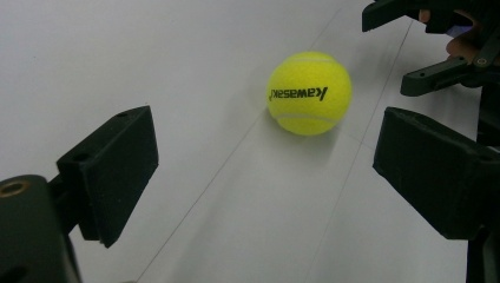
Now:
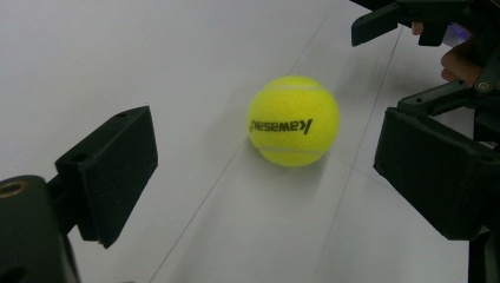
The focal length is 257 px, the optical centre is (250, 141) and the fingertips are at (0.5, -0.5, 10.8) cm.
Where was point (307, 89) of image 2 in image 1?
[323, 61]
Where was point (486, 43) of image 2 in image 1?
[487, 27]
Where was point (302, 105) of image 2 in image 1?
[319, 74]
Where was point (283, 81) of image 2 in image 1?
[301, 55]
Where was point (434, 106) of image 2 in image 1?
[436, 80]
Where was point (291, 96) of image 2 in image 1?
[309, 66]
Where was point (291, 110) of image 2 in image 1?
[308, 78]
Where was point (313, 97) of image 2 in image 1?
[328, 68]
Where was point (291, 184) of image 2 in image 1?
[305, 153]
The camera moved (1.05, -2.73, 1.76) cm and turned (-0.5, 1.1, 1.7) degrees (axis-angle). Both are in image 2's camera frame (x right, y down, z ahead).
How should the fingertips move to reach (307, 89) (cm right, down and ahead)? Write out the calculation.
Same point in image 1: (323, 61)
Lens distortion: small
With the camera's turn undone = (323, 61) rotated by (0.5, -1.1, -1.7) degrees = (315, 57)
Parallax in y = 57 - 89 = -32 px
Pixels from centre = 57 - 141 = -84 px
Depth = (focal length · move down - pixels from centre · move ahead) / parallax = (257 · (-2.73) - (-84) · 1.76) / (-32) = (-701.61 - (-147.84)) / (-32) = -553.77 / (-32) = 17.3 cm
Right of the camera = (x - centre x) · depth / focal length = (307 - 250) · 17.3 / 257 = 3.8 cm
Down from the camera = (y - centre y) · depth / focal length = (89 - 141) · 17.3 / 257 = -3.5 cm
From the fingertips = (right, down, depth) - fingertips = (3.8, -3.5, 17.3) - (0.5, -0.5, 10.8) = (3.3, -3.0, 6.5) cm
Is that point where the fingertips would close? no
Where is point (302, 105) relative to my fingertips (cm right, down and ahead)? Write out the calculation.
Same point in image 1: (319, 74)
Lens distortion: small
With the camera's turn undone = (319, 74) rotated by (0.5, -1.1, -1.7) degrees = (312, 70)
Parallax in y = 70 - 105 = -35 px
Pixels from centre = 70 - 141 = -71 px
Depth = (focal length · move down - pixels from centre · move ahead) / parallax = (257 · (-2.73) - (-71) · 1.76) / (-35) = (-701.61 - (-124.96)) / (-35) = -576.65 / (-35) = 16.5 cm
Right of the camera = (x - centre x) · depth / focal length = (302 - 250) · 16.5 / 257 = 3.3 cm
Down from the camera = (y - centre y) · depth / focal length = (105 - 141) · 16.5 / 257 = -2.3 cm
From the fingertips = (right, down, depth) - fingertips = (3.3, -2.3, 16.5) - (0.5, -0.5, 10.8) = (2.8, -1.8, 5.7) cm
Is that point where the fingertips would close? no
